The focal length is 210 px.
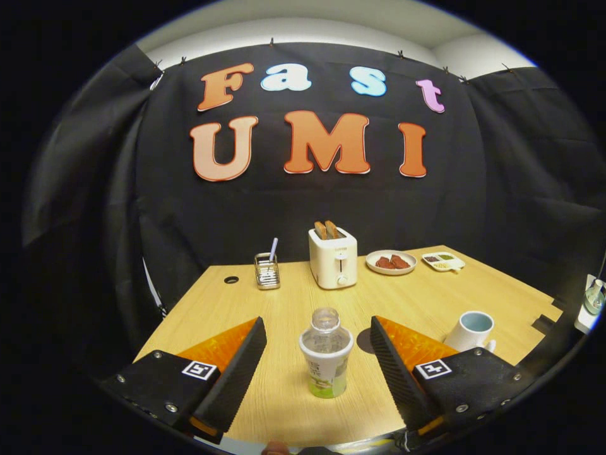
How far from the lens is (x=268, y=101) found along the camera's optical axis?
745 mm

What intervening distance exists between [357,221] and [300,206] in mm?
258

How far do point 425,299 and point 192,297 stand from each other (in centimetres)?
69.4

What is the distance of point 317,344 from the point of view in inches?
7.10

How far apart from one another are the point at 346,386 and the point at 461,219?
3.946ft

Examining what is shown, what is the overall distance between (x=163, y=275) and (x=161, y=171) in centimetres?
57.7

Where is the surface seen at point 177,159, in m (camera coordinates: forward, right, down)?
(0.763, -0.574, -0.354)

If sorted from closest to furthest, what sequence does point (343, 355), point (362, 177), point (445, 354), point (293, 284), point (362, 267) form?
point (445, 354) → point (343, 355) → point (293, 284) → point (362, 267) → point (362, 177)

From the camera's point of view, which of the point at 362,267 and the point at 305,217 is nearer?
the point at 362,267

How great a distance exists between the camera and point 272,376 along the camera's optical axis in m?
0.272

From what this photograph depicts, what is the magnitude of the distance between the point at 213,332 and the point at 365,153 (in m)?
0.914

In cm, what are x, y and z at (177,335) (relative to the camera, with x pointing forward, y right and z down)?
(35.1, -30.2, 28.1)

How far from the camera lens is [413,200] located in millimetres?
905

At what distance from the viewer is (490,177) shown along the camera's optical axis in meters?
0.912

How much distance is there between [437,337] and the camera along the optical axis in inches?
12.60

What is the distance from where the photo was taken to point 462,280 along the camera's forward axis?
0.537m

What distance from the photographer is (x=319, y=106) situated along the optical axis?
767 millimetres

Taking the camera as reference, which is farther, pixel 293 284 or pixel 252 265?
pixel 252 265

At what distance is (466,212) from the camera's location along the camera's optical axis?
38.29 inches

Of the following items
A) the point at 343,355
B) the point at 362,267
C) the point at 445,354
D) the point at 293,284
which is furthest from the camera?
the point at 362,267

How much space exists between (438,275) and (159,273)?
1239mm

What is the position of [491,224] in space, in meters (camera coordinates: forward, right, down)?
(0.966, 1.264, -0.047)

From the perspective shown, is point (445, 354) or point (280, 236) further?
point (280, 236)
